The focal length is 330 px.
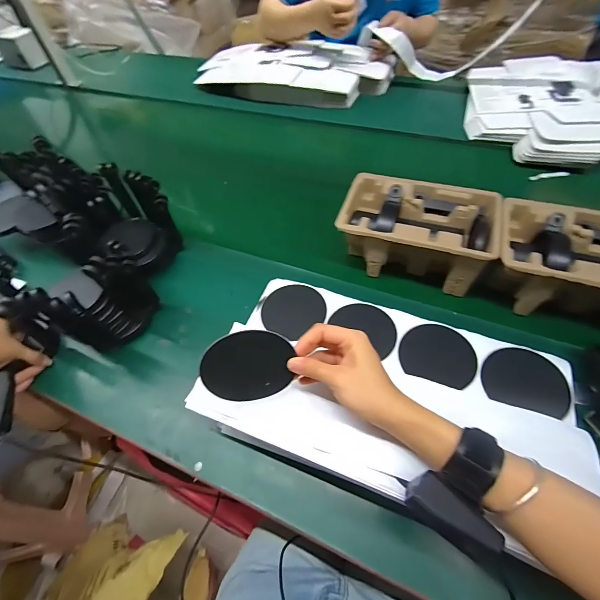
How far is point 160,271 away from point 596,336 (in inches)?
27.36

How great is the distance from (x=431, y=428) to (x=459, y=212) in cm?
35.1

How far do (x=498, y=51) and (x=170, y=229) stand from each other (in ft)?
6.096

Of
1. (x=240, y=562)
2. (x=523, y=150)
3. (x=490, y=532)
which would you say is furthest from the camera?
(x=523, y=150)

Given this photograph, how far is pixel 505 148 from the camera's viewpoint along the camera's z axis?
76.2cm

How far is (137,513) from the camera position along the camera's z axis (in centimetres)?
103.2

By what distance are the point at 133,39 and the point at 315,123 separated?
1.111 m

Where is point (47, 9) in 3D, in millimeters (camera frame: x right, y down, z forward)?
(-1424, -1640, 1855)

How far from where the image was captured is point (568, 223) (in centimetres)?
46.6

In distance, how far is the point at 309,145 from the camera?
106.7cm

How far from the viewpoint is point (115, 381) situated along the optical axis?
0.501 meters

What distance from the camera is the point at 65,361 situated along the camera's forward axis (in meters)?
0.515

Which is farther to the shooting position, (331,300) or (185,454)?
(331,300)

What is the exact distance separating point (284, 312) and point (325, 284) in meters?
0.117

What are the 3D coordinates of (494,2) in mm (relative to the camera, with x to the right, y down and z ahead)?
(816, -1251, 1379)

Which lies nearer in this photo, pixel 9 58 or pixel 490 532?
pixel 490 532

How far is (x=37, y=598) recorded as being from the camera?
889 millimetres

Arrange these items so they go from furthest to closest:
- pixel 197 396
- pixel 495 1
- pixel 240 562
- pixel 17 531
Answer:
pixel 495 1
pixel 17 531
pixel 240 562
pixel 197 396

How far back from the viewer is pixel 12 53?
1220mm

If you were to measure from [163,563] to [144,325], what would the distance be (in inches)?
19.70

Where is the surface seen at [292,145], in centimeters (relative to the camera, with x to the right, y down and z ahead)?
(-2.5, -51.0, 108.2)

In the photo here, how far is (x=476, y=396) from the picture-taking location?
1.283ft
